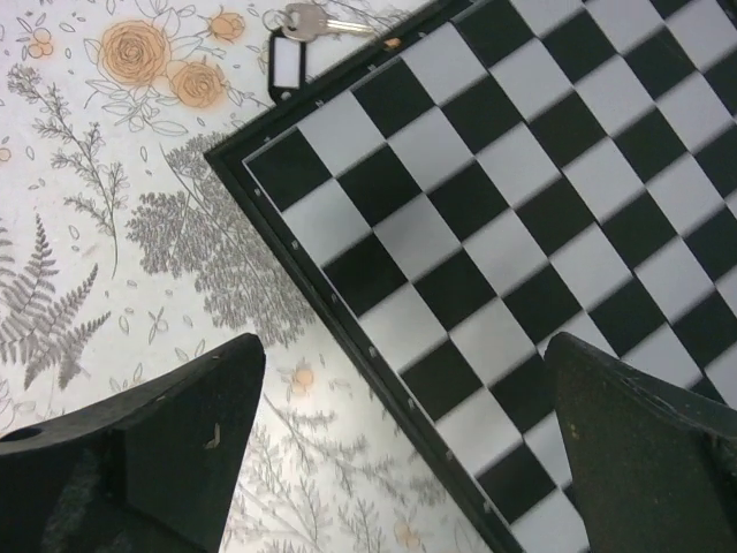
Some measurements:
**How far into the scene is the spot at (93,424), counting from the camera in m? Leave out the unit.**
0.084

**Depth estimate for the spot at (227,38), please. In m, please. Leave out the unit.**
0.302

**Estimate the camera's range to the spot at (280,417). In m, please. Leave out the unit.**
0.290

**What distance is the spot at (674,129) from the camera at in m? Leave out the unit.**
0.279

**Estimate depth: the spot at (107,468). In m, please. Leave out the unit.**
0.076

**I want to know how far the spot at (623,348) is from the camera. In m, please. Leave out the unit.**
0.272

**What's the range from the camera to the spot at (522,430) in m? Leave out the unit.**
0.270

